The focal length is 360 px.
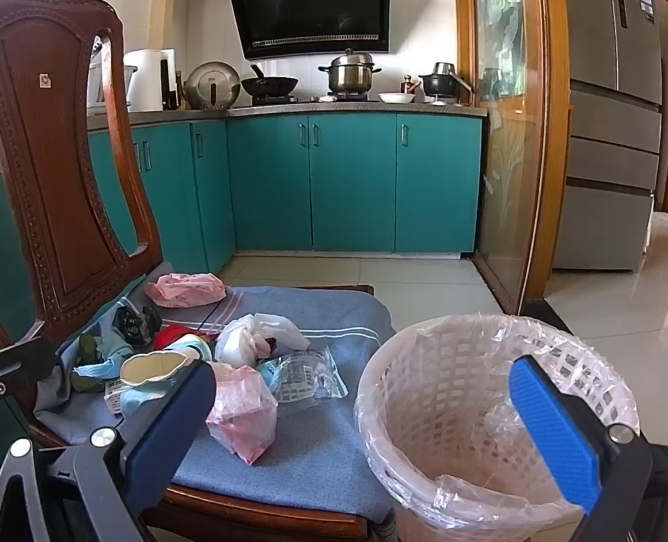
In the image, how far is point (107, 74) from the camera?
464 mm

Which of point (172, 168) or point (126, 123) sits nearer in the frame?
point (126, 123)

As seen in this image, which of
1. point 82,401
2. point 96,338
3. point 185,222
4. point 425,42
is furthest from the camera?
point 425,42

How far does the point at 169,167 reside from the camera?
1.157 m

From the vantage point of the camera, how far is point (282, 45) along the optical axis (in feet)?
5.951

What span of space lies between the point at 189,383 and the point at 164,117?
4.122ft

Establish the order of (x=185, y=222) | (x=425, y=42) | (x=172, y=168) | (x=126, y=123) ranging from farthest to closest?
(x=425, y=42), (x=185, y=222), (x=172, y=168), (x=126, y=123)

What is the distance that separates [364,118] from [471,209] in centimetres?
70.0

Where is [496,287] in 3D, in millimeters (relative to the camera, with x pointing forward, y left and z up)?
(1434, -704, -75)

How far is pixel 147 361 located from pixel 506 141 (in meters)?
1.476

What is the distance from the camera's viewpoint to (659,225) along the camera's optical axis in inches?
93.02

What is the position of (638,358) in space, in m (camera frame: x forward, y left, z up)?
(0.931, -1.129, -0.346)

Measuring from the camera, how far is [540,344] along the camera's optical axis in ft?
1.218

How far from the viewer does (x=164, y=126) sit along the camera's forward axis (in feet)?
3.575

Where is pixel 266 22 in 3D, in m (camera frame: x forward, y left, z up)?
(1.666, 0.423, 1.430)

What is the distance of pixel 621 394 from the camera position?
25.5 centimetres

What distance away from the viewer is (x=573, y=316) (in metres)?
1.247

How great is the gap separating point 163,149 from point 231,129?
594mm

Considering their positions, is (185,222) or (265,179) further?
(265,179)

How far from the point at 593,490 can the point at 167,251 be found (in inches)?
52.58

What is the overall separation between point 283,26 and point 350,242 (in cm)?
133.9

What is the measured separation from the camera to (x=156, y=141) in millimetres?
1056

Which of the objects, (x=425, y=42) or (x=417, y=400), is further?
(x=425, y=42)
